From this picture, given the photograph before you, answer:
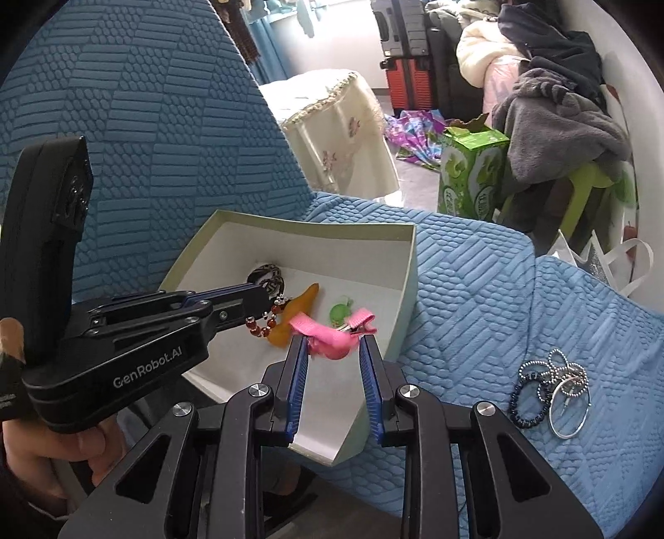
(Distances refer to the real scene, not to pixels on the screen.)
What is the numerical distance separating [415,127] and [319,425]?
1.268 metres

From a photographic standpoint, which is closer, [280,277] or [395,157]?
[280,277]

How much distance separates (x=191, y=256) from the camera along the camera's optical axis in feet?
0.869

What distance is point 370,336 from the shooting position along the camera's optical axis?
11.6cm

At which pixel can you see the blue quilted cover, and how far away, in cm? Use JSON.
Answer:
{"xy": [477, 290], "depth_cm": 24.8}

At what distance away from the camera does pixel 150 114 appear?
0.173 m

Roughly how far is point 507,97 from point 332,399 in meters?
0.836

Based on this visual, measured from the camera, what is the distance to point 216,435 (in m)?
0.062

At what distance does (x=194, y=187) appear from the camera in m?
0.250

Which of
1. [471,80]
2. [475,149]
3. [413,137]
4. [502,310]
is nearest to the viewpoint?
[502,310]

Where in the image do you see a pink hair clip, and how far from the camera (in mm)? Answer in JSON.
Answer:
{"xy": [332, 332], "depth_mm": 119}

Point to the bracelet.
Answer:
[264,326]

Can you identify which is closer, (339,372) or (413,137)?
(339,372)

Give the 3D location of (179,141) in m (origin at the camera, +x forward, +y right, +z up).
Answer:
(0.214, -0.164, 0.148)

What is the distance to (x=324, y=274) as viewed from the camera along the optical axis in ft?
1.021

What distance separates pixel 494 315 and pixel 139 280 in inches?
14.90

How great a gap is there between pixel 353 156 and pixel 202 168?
16.73 inches

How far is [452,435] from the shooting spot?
0.062 m

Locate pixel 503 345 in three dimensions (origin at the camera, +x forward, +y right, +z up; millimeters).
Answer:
(206, 175, -70)

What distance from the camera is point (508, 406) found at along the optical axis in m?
0.172
